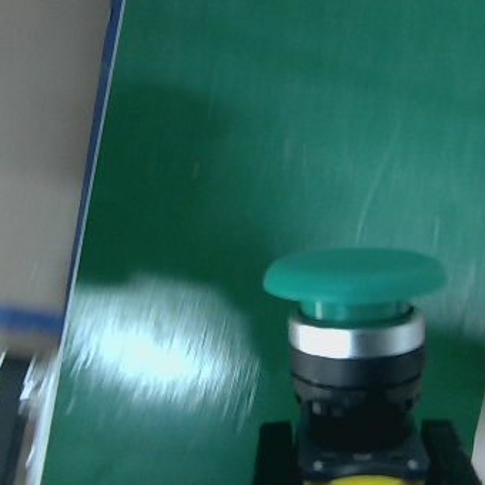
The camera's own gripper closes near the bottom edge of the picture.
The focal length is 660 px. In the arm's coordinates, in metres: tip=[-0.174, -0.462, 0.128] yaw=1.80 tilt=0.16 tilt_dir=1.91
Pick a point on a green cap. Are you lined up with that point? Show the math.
Green cap: at (338, 286)
Going straight down, the gripper lands at: (354, 462)
Gap right in the image ≈ -0.007 m
Gap up in the image ≈ 0.047 m
Image right, in the arm's axes = (cos(yaw), sin(yaw)) = (cos(1.80), sin(1.80)) = (-0.227, 0.974)
Image up, in the arm's axes = (-sin(yaw), cos(yaw)) = (-0.974, -0.227)
Move = gap right · image right + gap up · image up = -0.007 · (-0.227, 0.974) + 0.047 · (-0.974, -0.227) = (-0.044, -0.017) m
Goal = tip + move = (-0.174, -0.462) + (-0.044, -0.017) = (-0.218, -0.479) m
Distance to move = √((-0.044)² + (-0.017)²) = 0.047 m
Lined up (within 0.02 m)? 0.047 ≥ 0.02, so no
